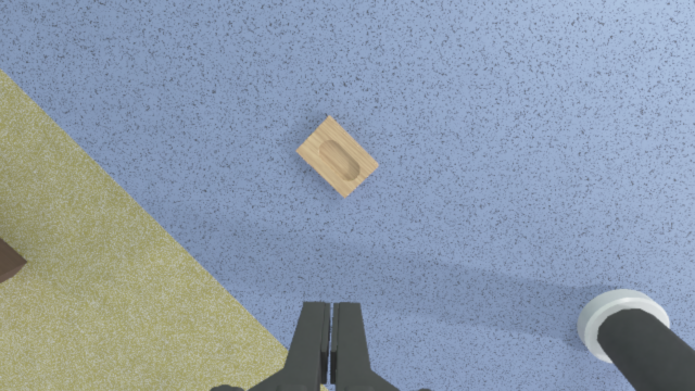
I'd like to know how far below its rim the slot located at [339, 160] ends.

approx. 6 mm

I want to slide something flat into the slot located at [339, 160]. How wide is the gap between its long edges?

approx. 26 mm

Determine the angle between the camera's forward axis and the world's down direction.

approx. 18 degrees

